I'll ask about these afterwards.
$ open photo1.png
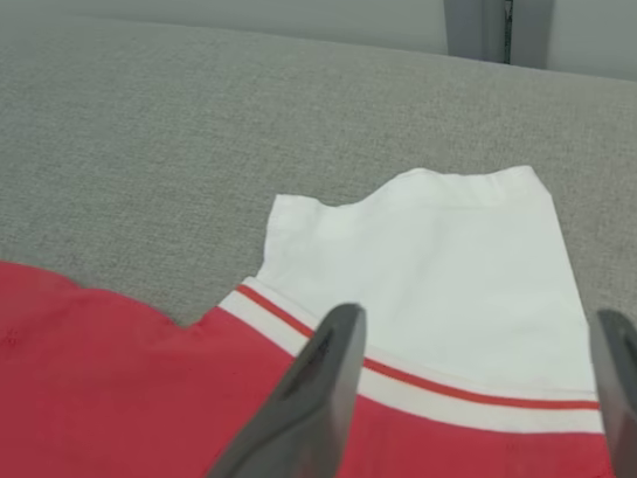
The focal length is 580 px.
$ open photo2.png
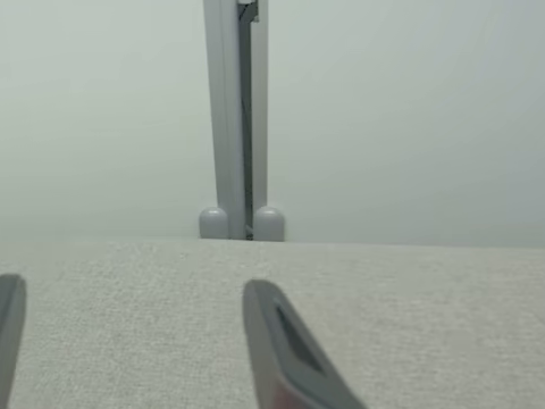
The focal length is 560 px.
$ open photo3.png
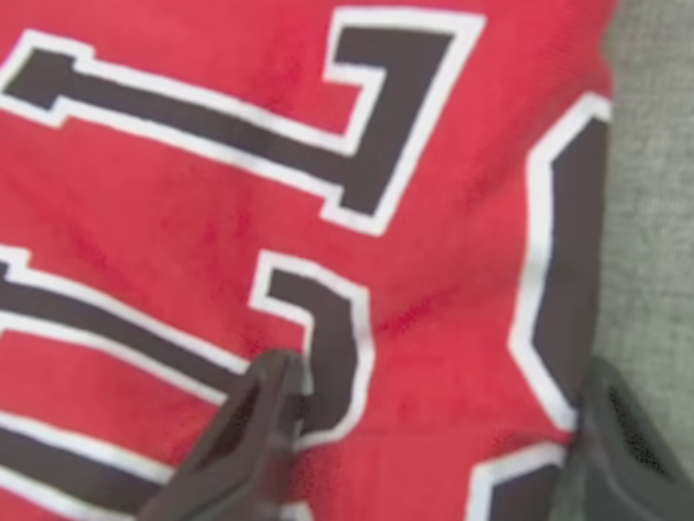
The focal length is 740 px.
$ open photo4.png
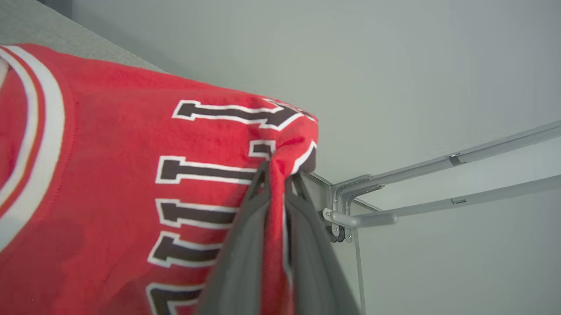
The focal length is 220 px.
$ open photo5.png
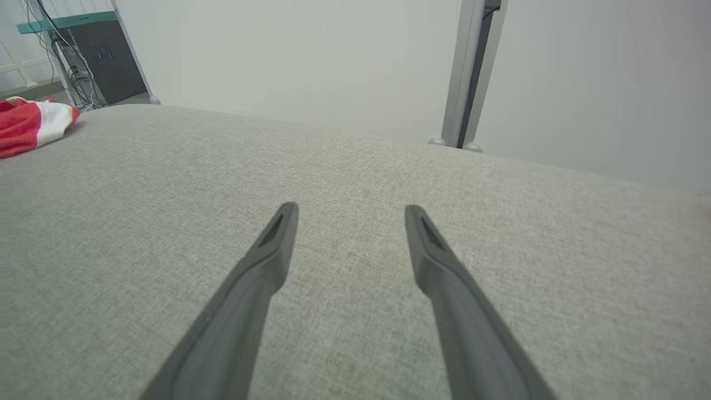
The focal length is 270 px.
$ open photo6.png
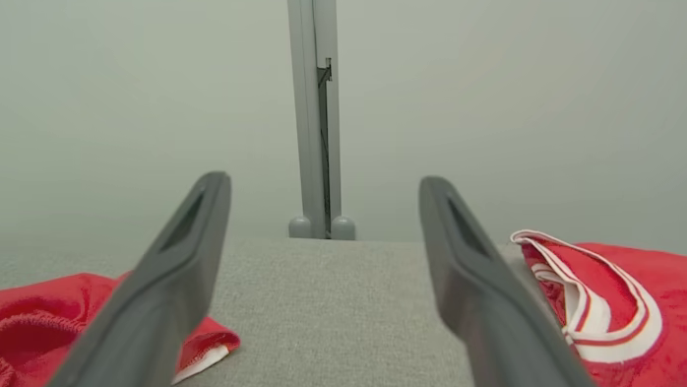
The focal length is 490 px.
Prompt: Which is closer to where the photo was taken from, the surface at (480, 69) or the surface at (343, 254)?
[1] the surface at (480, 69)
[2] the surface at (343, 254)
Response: 2

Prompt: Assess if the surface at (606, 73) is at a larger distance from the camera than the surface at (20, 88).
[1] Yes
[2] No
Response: 2

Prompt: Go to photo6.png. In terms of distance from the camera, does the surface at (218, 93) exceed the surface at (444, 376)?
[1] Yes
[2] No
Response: 1

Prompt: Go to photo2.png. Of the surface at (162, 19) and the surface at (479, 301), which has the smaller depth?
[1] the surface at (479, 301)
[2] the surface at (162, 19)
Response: 1

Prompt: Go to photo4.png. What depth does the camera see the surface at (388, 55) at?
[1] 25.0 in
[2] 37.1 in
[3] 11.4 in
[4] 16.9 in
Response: 4

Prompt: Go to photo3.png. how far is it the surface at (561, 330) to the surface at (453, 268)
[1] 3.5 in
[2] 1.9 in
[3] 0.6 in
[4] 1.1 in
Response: 3

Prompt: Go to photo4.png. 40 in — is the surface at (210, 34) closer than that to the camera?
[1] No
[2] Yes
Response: 2

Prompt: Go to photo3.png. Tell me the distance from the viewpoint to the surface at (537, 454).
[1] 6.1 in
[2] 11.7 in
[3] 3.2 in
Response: 3

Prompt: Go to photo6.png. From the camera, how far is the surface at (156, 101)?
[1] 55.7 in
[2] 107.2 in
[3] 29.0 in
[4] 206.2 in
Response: 3

